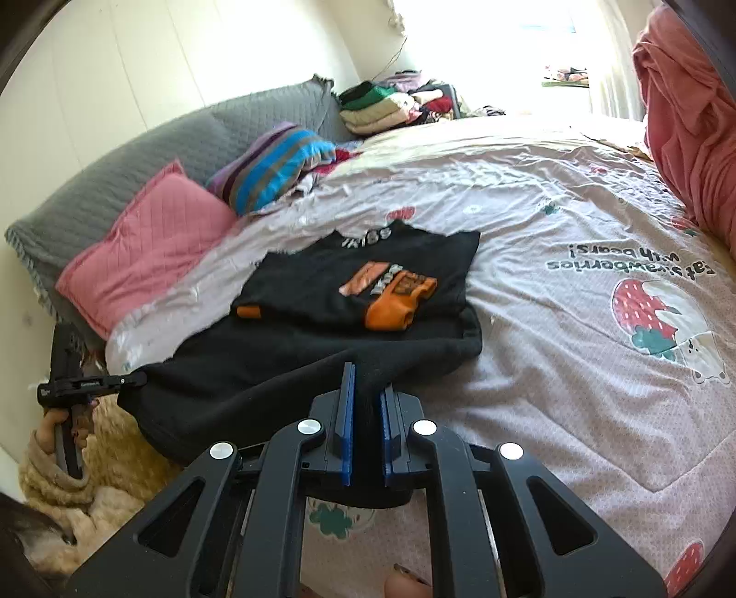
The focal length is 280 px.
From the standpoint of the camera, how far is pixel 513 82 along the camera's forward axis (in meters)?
1.737

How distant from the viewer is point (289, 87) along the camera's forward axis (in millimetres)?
1450

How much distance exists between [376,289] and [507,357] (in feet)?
0.590

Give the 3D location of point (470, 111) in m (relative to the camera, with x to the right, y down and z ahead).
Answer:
(0.998, -1.818, 2.099)

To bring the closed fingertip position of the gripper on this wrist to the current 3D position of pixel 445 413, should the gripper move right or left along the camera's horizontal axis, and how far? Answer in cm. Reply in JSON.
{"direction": "right", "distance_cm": 6.1}

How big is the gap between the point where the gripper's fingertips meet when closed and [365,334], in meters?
0.176

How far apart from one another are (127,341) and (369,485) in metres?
0.751

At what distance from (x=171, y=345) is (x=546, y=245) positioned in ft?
2.107

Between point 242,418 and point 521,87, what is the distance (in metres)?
3.001

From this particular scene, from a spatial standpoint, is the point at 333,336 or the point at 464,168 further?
the point at 464,168

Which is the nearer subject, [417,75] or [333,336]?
[333,336]

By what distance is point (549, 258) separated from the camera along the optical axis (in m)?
0.301

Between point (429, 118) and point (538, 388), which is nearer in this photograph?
point (538, 388)

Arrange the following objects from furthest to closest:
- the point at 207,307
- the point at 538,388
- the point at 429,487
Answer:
the point at 207,307 → the point at 538,388 → the point at 429,487

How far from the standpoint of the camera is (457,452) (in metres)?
0.064

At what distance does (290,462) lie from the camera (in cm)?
6.0

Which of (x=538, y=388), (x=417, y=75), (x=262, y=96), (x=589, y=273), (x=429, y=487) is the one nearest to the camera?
(x=429, y=487)

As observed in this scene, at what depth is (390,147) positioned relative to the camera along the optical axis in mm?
1176

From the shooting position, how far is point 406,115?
5.292ft

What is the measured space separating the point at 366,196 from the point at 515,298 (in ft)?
1.671

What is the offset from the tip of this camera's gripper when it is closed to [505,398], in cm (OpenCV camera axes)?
(10.6, 3.7, 6.0)

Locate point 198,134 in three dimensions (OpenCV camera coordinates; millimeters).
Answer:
(-765, -766, 953)

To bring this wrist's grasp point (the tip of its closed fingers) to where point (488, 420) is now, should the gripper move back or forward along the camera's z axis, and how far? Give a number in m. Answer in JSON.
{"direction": "forward", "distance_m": 0.050}

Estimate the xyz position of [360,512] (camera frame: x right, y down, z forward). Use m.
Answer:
(-0.004, 0.149, 0.160)

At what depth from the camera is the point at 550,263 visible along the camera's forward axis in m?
0.294

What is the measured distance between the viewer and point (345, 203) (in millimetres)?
689

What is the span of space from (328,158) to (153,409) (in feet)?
3.924
